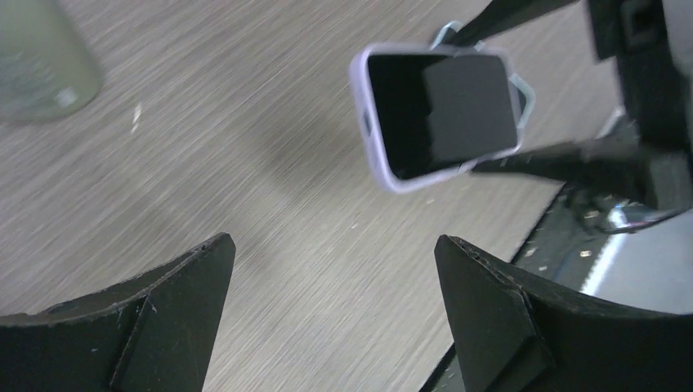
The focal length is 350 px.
how far is it the surface at <190, 273> to the surface at <480, 229>
[centimetres]

37.3 centimeters

Is it the surface at <197, 322> or the surface at <489, 96> that's closer to the camera?

the surface at <197, 322>

Depth reading at the surface at <259, 139> in centimetres?

32.7 centimeters

Could you tell me how far apart the surface at <489, 96> and the surface at <499, 76> really are in centimetres?

2.4 centimeters

depth of the surface at <480, 229>
[centimetres]

41.5 centimeters

Which is the more distant of the surface at <190, 273> and the surface at <499, 76>?

the surface at <499, 76>

What's the distance to the surface at <230, 325> from the camera position in centimetres?

30.3 centimeters

Estimate the real-world distance between the surface at <197, 322> and the surface at <259, 139>. [centimetres]

24.0 centimeters

